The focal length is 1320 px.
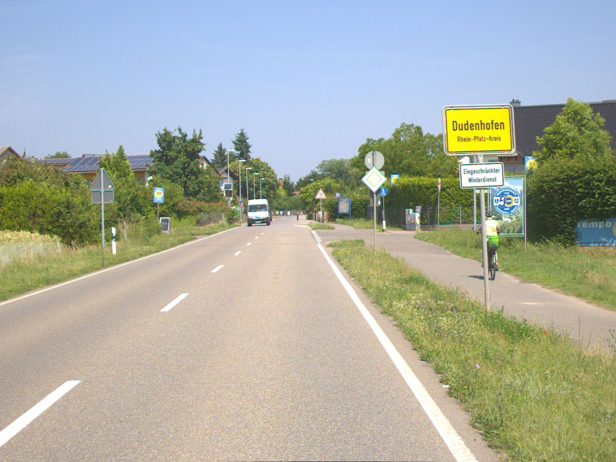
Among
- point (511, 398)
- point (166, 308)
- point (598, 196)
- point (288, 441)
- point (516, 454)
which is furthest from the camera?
point (598, 196)

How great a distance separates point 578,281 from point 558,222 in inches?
620

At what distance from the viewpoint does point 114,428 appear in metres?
9.34

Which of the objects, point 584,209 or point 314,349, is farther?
point 584,209

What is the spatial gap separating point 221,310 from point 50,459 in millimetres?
11761

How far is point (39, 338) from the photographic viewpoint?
53.0ft

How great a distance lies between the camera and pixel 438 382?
11847mm

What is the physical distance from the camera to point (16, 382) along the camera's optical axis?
39.2ft

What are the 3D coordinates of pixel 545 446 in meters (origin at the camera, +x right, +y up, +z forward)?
(1.42, -1.29, 7.90)

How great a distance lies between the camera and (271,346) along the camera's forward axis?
1482cm

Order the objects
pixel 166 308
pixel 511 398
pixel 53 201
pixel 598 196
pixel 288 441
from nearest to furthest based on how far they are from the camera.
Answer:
pixel 288 441, pixel 511 398, pixel 166 308, pixel 598 196, pixel 53 201

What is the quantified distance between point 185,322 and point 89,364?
4.72 m

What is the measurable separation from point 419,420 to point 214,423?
149 cm

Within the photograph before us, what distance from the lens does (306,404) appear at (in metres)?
10.5

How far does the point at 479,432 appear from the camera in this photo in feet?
29.5

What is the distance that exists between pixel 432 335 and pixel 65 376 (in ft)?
13.9

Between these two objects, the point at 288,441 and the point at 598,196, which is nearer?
the point at 288,441

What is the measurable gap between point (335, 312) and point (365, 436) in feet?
34.5

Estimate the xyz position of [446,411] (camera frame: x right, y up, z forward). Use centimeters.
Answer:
(106, -137, 1011)

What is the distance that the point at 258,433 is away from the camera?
917cm

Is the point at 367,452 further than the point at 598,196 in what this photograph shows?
No

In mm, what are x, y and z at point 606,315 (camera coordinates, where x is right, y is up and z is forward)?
(5401, -1529, 23811)

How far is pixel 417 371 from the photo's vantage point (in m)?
12.6
